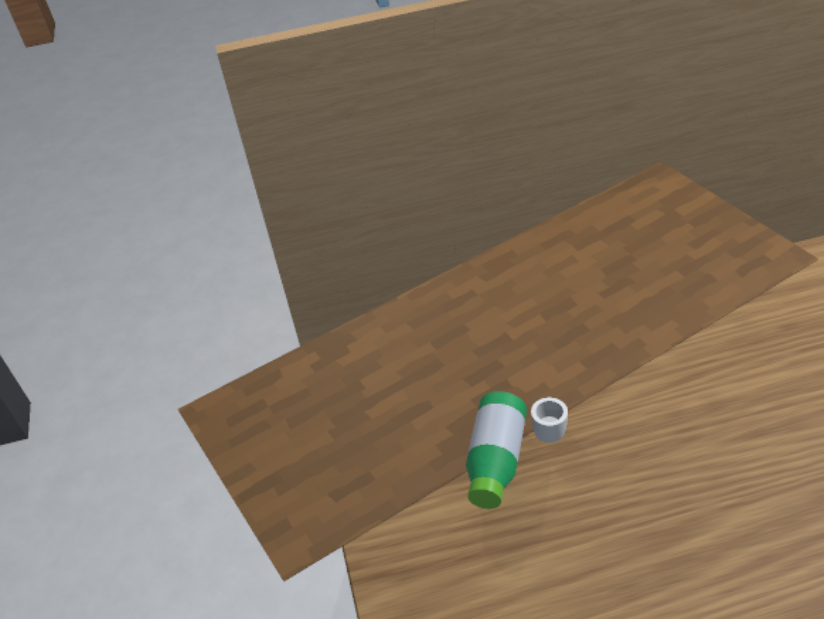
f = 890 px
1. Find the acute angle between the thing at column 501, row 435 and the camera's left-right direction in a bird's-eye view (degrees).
77
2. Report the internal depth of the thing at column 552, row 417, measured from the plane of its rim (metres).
0.022
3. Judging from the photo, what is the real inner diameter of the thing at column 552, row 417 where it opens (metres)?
0.026
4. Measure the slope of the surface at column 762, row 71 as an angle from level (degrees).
90
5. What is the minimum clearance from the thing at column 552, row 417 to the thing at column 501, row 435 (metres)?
0.005
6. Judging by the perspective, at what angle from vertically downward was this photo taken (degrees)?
47
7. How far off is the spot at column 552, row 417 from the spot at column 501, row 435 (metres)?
0.079
